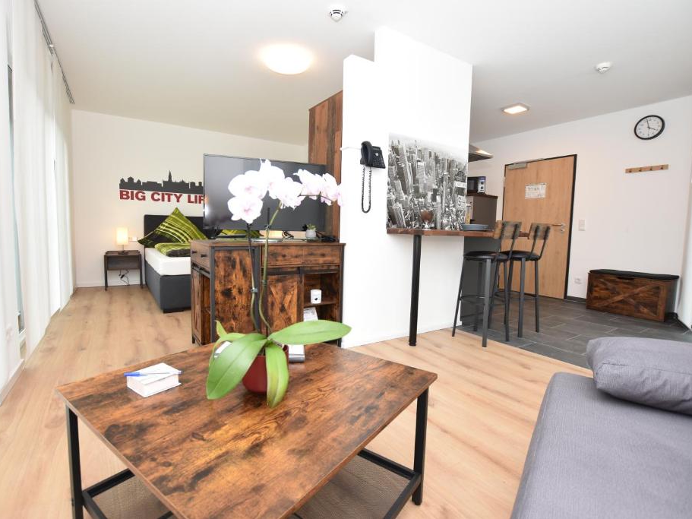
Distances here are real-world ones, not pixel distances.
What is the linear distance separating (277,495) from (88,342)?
9.30ft

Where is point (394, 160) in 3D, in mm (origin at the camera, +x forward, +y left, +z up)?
(2912, -393, 809)

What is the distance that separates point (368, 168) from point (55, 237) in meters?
3.07

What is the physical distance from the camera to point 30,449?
137 centimetres

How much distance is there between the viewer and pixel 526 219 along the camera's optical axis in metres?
5.67

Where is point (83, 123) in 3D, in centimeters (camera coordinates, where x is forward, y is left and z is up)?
(491, 378, 196)

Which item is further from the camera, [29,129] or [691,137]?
[691,137]

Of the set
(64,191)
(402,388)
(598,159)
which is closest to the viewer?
(402,388)

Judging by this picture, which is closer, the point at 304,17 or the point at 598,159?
the point at 304,17

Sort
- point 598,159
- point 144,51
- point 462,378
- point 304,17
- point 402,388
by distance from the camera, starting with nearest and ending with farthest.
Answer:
point 402,388 → point 462,378 → point 304,17 → point 144,51 → point 598,159

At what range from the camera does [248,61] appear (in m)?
3.42

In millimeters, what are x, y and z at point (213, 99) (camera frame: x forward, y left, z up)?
(4416, 1688, 2029)

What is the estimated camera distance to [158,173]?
217 inches

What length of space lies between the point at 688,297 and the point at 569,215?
182 centimetres

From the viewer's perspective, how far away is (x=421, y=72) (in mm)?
3056

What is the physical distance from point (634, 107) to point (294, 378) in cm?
556

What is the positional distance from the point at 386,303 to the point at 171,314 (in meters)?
2.33

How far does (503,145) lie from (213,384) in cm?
625

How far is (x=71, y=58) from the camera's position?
11.0 ft

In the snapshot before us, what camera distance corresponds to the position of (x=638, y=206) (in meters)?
4.55

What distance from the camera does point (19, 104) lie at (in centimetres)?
211

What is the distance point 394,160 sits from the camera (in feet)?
9.55

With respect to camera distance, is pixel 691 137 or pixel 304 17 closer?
pixel 304 17
